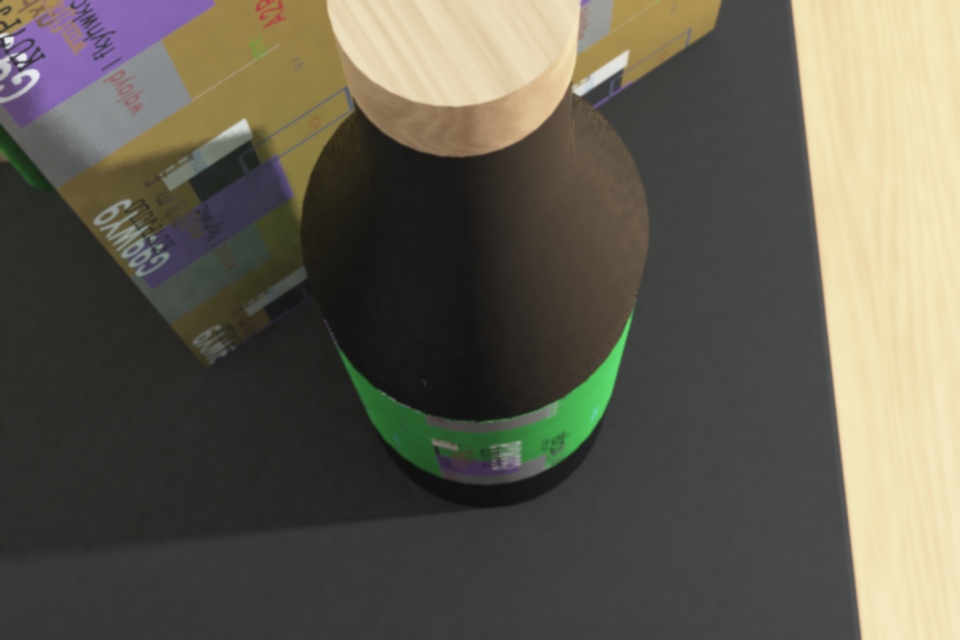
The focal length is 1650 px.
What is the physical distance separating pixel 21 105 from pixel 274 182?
94 mm

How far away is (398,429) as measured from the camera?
335 mm

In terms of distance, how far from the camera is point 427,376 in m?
0.274

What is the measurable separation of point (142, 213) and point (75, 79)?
6.1 cm

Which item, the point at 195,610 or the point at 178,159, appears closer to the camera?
the point at 178,159

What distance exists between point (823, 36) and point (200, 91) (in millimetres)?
875

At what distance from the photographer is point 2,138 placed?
396 mm

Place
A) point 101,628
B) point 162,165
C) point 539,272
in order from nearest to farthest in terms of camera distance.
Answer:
point 539,272, point 162,165, point 101,628

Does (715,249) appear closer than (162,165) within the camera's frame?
No

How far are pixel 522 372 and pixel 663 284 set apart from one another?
157mm

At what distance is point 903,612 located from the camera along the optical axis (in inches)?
39.71

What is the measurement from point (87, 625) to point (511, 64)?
258 mm

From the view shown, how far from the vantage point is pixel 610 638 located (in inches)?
15.84

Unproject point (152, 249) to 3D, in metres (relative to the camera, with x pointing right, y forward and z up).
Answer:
(-0.066, 0.333, 0.014)

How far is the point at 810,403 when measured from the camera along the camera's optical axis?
1.363 ft

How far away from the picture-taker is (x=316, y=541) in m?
0.410

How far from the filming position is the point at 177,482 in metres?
0.414

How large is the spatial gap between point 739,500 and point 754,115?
10.2 cm

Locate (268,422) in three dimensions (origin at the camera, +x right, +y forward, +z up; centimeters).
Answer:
(-5.3, 41.7, -2.6)

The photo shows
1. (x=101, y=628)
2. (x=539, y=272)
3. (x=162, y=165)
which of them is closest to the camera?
(x=539, y=272)

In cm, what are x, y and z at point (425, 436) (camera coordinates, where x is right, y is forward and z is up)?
(-1.1, 32.5, -2.3)

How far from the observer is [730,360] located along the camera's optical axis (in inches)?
16.48

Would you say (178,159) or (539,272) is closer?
(539,272)
